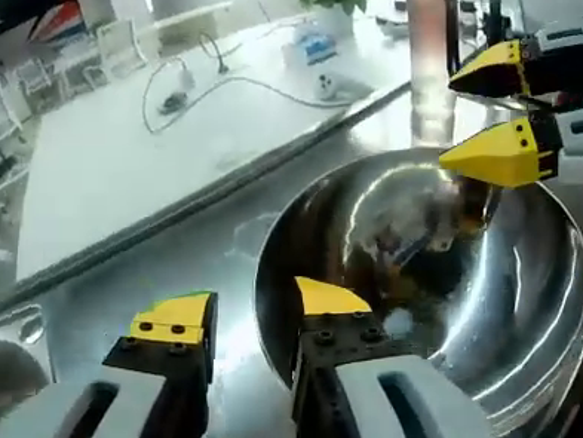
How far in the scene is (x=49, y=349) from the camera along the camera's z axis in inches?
8.71

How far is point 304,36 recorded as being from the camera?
81.1 centimetres

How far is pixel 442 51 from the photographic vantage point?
33.8cm

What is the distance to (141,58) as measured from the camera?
2.444 m

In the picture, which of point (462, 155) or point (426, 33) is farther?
point (426, 33)

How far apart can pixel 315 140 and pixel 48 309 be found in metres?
0.390

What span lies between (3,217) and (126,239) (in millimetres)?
1230

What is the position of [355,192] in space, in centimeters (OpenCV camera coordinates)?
(4.0, -1.6, 19.3)

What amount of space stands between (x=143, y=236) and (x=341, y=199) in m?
0.233

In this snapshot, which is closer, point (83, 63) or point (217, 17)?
point (83, 63)

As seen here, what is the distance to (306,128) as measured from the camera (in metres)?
0.544

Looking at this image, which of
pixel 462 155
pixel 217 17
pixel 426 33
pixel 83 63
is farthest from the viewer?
pixel 217 17

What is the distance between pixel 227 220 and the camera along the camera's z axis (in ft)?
1.090

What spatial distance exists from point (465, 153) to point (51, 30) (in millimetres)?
6265

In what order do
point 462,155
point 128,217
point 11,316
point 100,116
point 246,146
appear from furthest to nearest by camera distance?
1. point 100,116
2. point 246,146
3. point 128,217
4. point 11,316
5. point 462,155

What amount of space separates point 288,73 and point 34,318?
30.83 inches

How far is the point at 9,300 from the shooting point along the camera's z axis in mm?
249

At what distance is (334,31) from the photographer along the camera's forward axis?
0.989 meters

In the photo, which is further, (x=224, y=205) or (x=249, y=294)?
(x=224, y=205)

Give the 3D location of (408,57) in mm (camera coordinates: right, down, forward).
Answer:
(354, -433, 767)

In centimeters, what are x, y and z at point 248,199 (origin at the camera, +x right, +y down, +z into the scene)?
(-4.8, -2.2, 35.2)

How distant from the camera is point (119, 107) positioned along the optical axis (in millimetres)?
825
